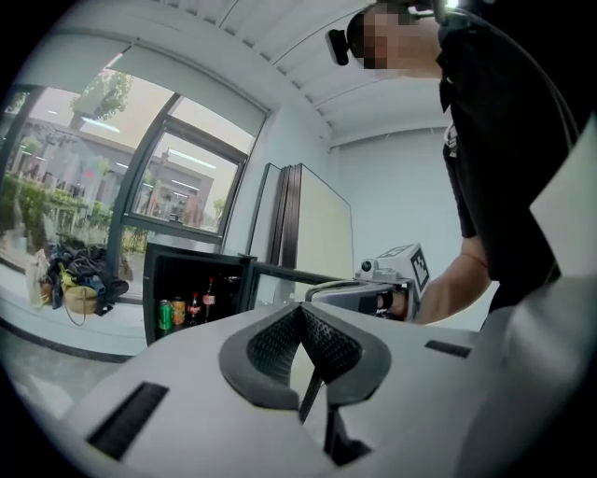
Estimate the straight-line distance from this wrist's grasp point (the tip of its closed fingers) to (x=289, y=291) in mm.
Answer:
462

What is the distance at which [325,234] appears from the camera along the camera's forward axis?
3.807 ft

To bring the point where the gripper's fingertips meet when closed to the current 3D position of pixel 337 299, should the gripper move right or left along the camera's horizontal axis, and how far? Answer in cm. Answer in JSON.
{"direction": "right", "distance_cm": 3.0}

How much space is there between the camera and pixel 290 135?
4.517ft

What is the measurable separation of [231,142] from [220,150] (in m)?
0.174

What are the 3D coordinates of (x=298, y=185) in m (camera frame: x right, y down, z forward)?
(-0.004, -0.379, 1.009)

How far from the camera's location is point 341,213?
4.822 feet

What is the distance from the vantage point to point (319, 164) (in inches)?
69.64

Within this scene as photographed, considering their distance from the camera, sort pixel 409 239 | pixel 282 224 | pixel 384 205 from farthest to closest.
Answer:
1. pixel 384 205
2. pixel 409 239
3. pixel 282 224

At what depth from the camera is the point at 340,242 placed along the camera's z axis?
134.2 centimetres

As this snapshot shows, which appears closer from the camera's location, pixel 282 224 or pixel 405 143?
pixel 282 224

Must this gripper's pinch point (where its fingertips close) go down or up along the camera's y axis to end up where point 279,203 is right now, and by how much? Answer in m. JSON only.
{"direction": "up", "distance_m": 0.318}

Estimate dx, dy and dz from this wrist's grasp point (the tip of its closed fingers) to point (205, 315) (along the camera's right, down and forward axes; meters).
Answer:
(-0.466, 0.333, 0.450)

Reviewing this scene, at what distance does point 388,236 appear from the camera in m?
1.344

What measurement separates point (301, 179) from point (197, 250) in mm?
853

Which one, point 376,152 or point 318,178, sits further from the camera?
point 376,152

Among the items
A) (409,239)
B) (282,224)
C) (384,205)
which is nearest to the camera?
(282,224)

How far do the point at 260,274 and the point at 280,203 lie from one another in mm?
713

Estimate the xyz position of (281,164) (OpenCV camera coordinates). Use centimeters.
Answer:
(-18.4, -72.1, 132.2)

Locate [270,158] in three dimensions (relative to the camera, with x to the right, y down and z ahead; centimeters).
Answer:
(-28.1, -74.5, 122.7)

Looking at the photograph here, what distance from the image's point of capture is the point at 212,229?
121.6cm

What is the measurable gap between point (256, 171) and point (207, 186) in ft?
1.621

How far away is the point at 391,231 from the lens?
4.372ft

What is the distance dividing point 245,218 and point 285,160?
0.762 metres

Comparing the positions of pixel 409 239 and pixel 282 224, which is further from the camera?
pixel 409 239

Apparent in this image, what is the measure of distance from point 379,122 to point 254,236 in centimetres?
210.8

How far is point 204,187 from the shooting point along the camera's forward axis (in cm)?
112.1
